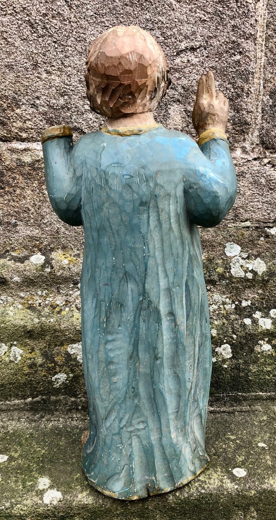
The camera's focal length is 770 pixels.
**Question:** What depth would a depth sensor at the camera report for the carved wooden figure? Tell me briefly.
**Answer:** The camera is separated from the carved wooden figure by 792 mm.

